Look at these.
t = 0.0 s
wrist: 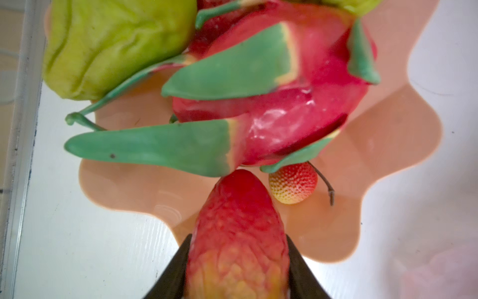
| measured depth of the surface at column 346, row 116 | 0.082 metres |
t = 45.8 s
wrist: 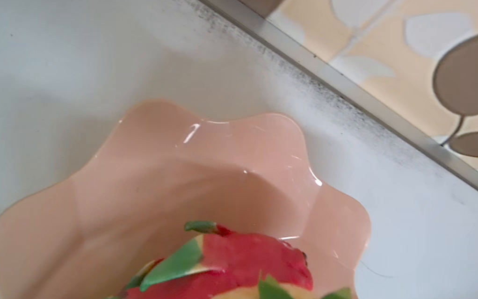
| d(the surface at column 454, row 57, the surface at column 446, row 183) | 0.159 metres |
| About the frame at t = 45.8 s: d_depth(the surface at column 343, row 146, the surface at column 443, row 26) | 0.065 metres |
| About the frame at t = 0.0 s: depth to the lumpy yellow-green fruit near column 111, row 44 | 0.081 metres |
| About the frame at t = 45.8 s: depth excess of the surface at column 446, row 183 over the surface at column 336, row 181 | 0.054 metres |
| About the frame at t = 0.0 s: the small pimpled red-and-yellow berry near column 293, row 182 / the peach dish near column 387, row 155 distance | 0.074 metres |
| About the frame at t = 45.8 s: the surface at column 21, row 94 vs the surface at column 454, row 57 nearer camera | the surface at column 21, row 94 |
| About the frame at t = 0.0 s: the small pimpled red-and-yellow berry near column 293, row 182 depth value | 0.130 metres |
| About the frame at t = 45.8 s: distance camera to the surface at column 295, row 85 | 0.314 metres |
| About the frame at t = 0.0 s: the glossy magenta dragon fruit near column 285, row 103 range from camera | 0.073 metres |
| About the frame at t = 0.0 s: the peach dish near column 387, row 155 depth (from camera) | 0.127 metres |
